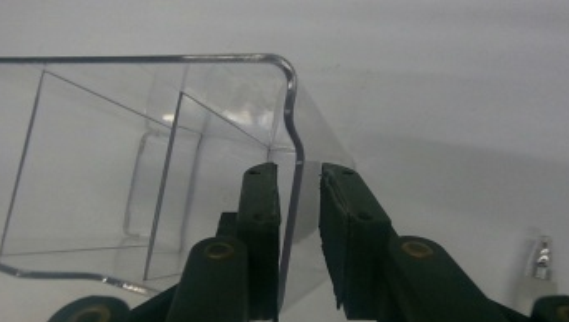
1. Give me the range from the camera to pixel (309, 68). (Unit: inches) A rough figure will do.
7 in
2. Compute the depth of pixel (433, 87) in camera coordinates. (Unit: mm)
163 mm
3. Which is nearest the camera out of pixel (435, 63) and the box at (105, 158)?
Pixel (435, 63)
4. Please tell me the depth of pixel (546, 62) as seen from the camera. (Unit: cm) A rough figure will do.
15 cm
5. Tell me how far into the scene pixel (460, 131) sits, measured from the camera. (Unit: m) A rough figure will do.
0.16 m
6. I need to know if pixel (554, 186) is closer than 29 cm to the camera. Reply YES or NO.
YES
